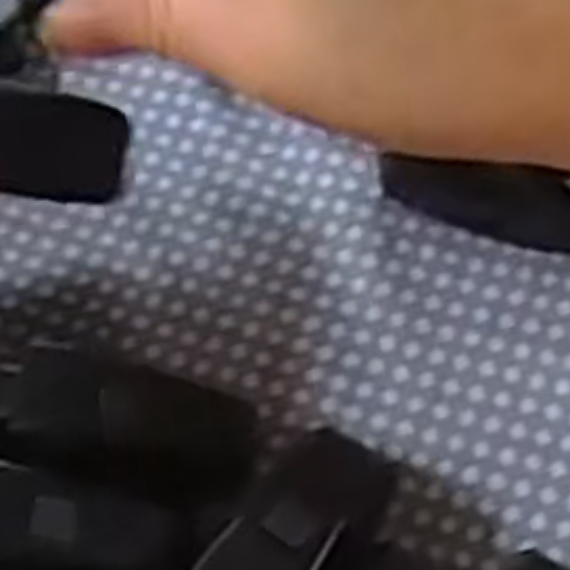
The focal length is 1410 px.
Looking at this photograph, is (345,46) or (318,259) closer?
(345,46)

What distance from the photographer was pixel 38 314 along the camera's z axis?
0.929 ft

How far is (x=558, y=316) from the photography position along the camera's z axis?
0.279m

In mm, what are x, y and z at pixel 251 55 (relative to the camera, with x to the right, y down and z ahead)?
(-5, -36, 223)

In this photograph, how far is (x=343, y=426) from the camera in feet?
0.893

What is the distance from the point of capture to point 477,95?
0.203m

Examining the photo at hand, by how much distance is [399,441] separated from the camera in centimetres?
27.0

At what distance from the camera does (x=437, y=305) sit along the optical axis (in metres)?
0.281

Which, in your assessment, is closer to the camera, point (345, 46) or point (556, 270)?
point (345, 46)

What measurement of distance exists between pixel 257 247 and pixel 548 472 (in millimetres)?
73

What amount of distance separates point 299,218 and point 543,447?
68 mm

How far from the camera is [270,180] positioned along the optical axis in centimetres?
29.3

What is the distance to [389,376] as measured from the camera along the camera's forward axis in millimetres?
276

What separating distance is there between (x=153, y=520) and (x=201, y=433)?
0.061 feet

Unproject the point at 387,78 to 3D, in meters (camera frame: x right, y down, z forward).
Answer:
(0.015, -0.030, 0.206)

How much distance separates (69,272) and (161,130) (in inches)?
1.46

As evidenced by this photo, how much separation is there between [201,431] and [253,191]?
5.8 centimetres

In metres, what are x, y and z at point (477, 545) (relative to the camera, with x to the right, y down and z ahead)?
(0.035, 0.048, 0.262)

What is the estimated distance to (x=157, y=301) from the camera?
28.4 cm

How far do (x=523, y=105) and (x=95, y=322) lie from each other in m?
0.112
